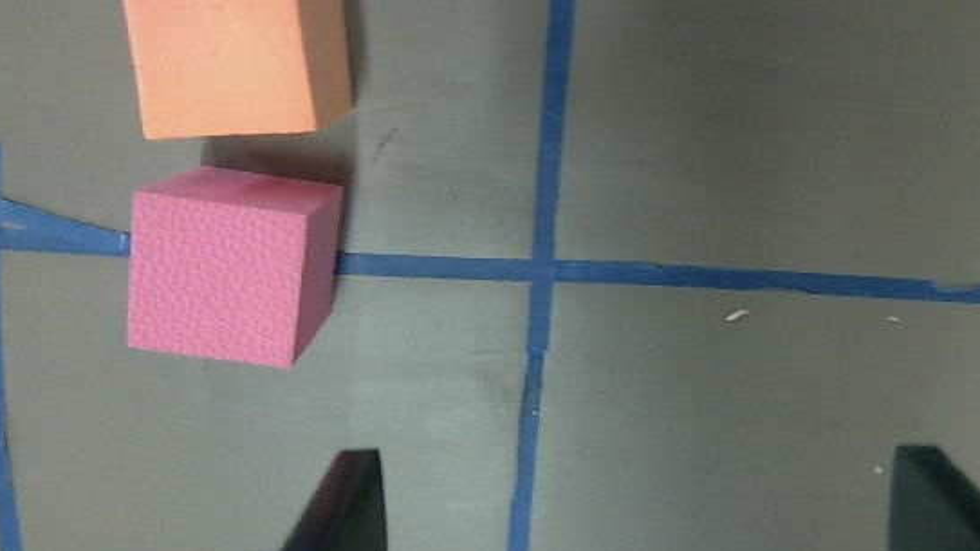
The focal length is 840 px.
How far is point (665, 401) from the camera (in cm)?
39.3
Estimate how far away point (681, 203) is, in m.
0.365
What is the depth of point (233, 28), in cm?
27.2
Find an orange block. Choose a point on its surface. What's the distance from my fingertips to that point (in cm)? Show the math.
Where the fingertips would meet: at (636, 461), depth ≈ 15.9 cm
Orange block: at (233, 22), depth ≈ 27.1 cm
Ahead = object depth - fingertip depth = 27.1 - 15.9 = 11.2 cm
Right of the fingertips ≈ -12.1 cm
Down from the fingertips ≈ -11.4 cm
Distance = √(ahead² + right² + down²) = √(11.2² + (-12.1)² + (-11.4)²) = 20.0 cm
